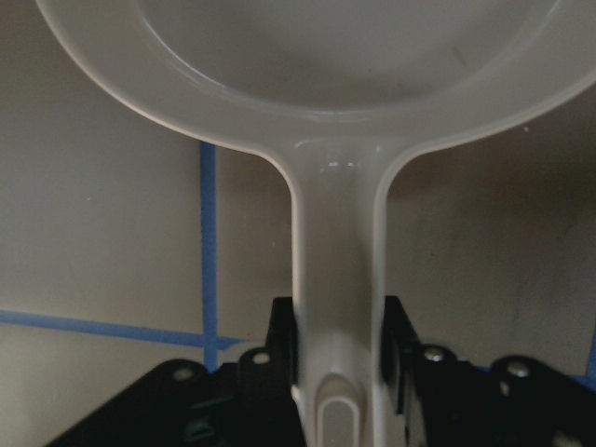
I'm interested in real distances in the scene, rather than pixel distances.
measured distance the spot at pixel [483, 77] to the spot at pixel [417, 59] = 2.7cm
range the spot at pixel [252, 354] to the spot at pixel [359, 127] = 9.5cm
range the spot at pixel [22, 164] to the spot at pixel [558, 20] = 30.6cm
